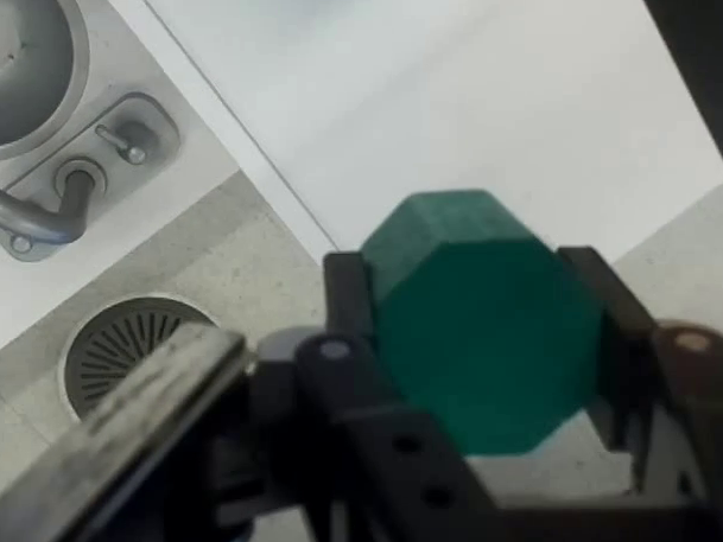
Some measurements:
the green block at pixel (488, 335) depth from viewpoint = 15.0 cm
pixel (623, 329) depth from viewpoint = 14.0 cm
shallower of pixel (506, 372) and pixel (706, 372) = pixel (706, 372)
